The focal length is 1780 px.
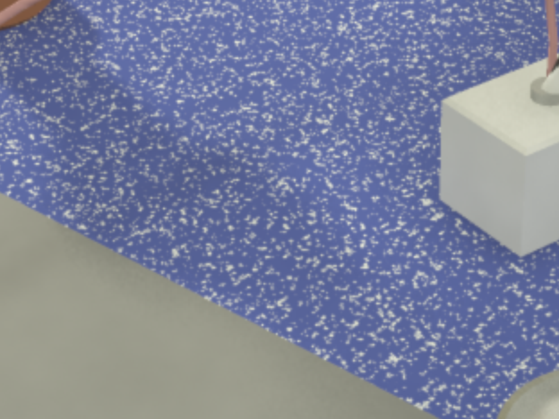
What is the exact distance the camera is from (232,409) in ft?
2.212

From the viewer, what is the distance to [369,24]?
924 millimetres

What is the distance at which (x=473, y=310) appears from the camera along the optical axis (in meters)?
0.720

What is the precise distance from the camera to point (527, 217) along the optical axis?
0.736 m

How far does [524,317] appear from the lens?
2.344 ft

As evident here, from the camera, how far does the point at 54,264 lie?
2.485ft

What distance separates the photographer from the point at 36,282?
0.747 metres

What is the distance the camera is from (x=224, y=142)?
0.834 metres
